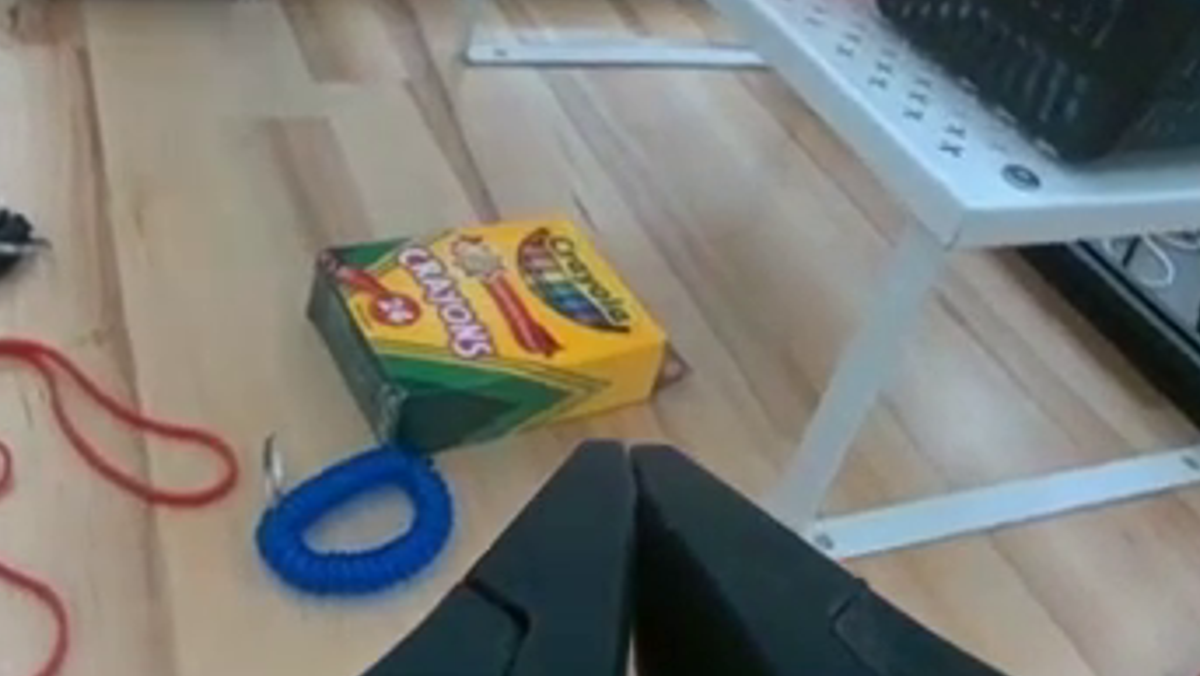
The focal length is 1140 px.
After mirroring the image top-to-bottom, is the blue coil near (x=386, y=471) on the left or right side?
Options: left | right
left
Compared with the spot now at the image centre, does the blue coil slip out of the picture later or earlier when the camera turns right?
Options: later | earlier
earlier
